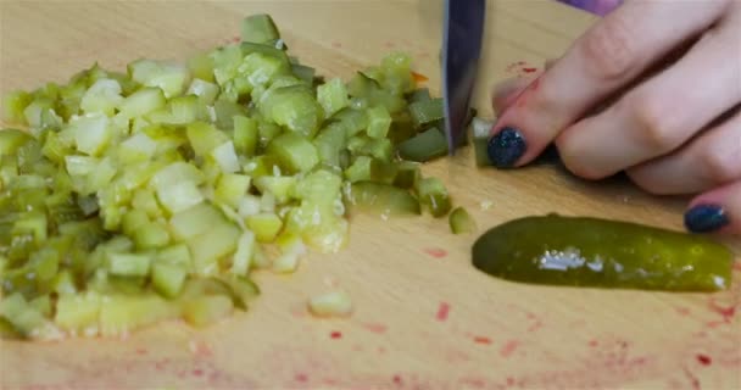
From the camera, how far is the whole pickle located at (602,256)? (in inches) 16.4
From the camera, how far is the spot at pixel (464,237)? (in inches) 17.3
From the camera, how far is the spot at pixel (739,105)? (in inches) 17.1
From the camera, how far is the spot at pixel (336,190)? (in inches) 17.4
